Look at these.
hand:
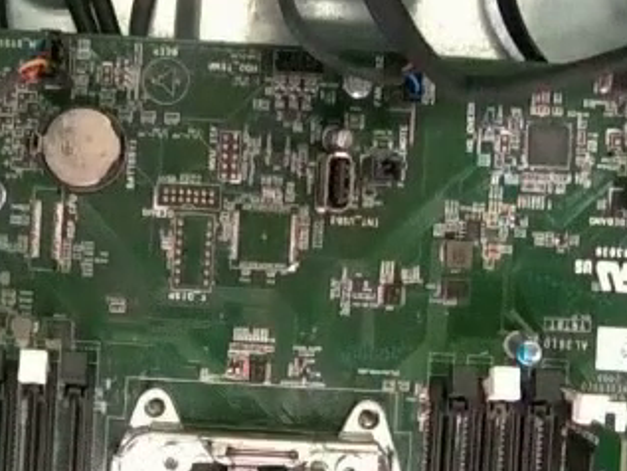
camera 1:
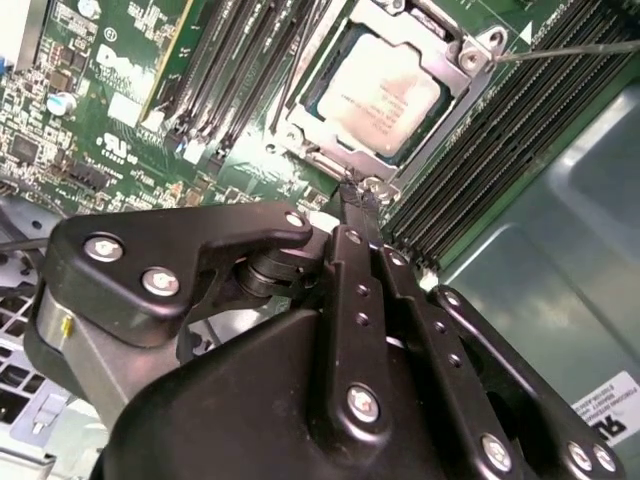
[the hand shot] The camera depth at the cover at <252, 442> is 20.4 centimetres.
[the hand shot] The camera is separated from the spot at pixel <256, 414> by 20.9 centimetres.
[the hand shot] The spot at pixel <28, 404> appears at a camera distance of 19.6 centimetres.
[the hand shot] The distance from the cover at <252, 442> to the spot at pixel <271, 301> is 3.6 centimetres.
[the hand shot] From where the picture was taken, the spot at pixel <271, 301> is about 20.8 centimetres away.
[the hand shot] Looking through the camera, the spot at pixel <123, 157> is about 20.0 centimetres away.
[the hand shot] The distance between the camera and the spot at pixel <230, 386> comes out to 20.7 centimetres.
